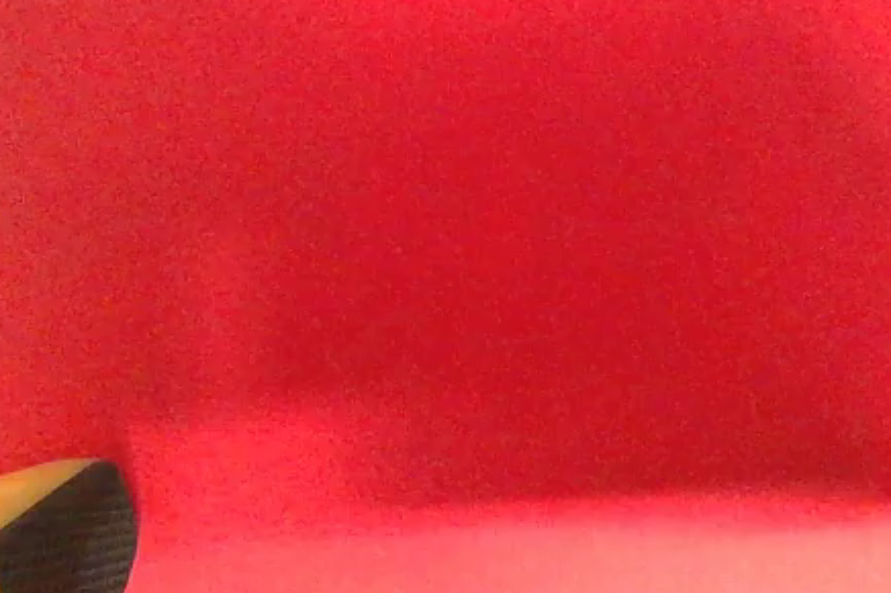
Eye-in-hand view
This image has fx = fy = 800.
range to the red sheet at (372,113) from gripper tips (centimetres): 5
